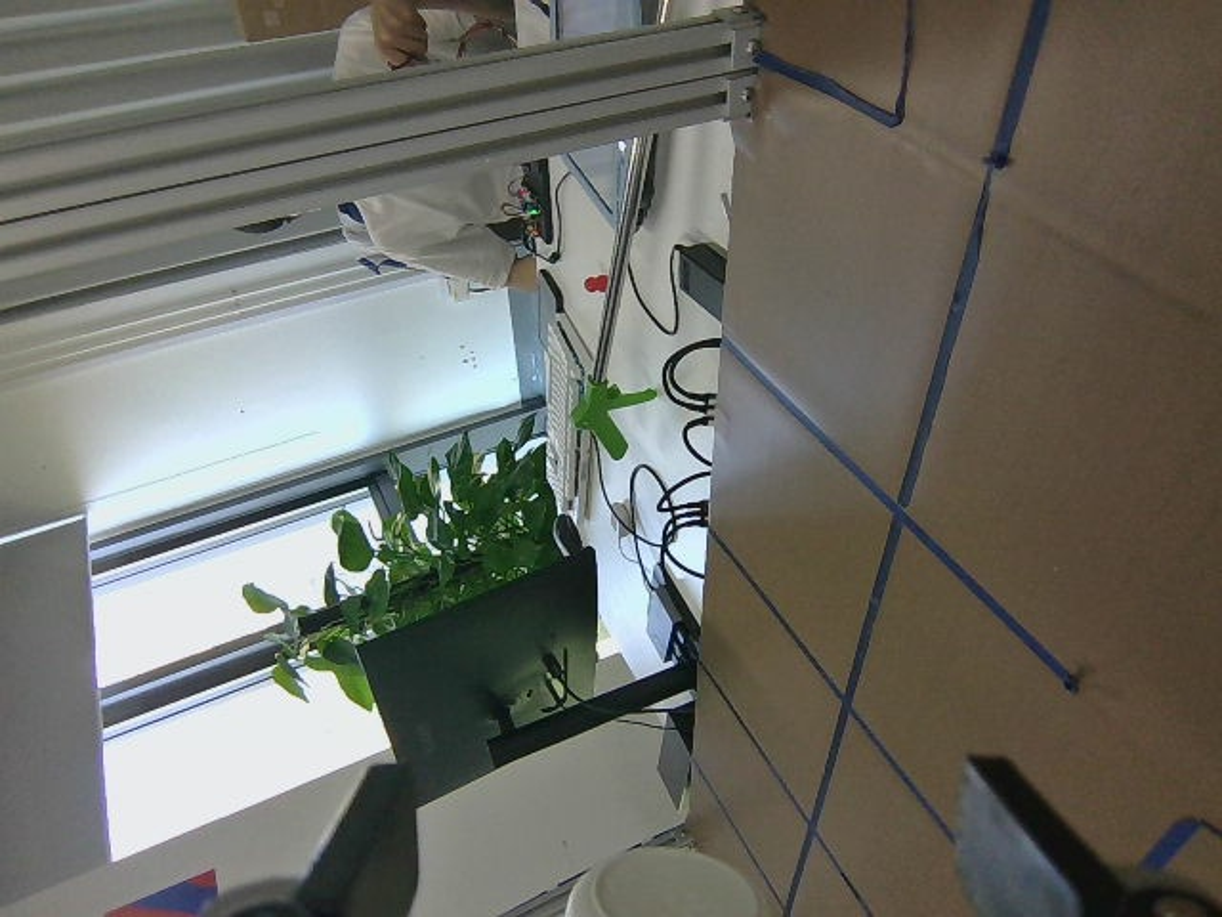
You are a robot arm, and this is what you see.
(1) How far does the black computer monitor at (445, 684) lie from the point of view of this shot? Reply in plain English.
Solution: The black computer monitor at (445, 684) sits about 45.6 inches away.
